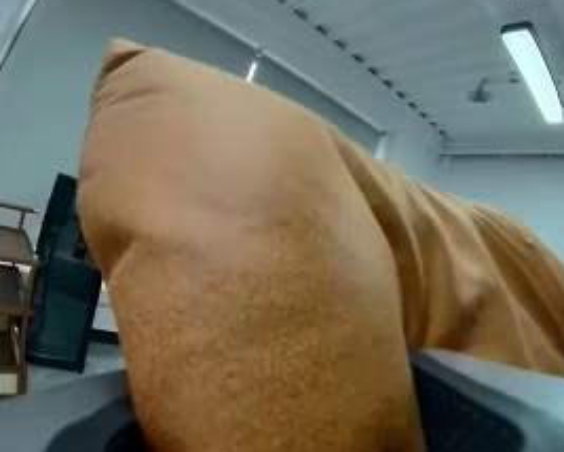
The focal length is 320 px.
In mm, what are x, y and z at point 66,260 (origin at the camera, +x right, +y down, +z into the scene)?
(-1140, 201, 1530)

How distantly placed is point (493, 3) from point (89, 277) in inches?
117.32

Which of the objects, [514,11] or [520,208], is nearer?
[514,11]

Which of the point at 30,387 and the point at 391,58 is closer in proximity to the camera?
the point at 30,387

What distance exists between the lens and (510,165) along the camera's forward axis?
3122mm

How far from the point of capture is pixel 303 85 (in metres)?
2.892

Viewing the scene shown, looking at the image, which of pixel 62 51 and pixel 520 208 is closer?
pixel 62 51

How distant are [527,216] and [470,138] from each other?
1.246 meters

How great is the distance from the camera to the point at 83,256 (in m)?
1.575

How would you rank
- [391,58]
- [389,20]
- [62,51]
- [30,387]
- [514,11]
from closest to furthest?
[30,387] < [514,11] < [62,51] < [389,20] < [391,58]

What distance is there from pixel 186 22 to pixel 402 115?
2.466 metres

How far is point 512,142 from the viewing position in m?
3.029

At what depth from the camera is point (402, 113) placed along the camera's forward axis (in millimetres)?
3325

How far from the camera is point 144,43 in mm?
2095

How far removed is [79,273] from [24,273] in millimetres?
345

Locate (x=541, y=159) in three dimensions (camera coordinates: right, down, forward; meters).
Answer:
(2.864, -0.688, 2.831)

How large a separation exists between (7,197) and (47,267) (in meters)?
0.777

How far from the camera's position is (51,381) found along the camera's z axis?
1427 mm

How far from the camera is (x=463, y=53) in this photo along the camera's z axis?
2.148m

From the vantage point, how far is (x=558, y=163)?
2668 millimetres

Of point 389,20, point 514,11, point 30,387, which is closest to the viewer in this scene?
point 30,387

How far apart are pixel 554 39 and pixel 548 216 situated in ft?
6.150

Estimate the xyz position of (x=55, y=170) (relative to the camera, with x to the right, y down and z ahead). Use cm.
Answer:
(-155.3, -35.5, 192.3)
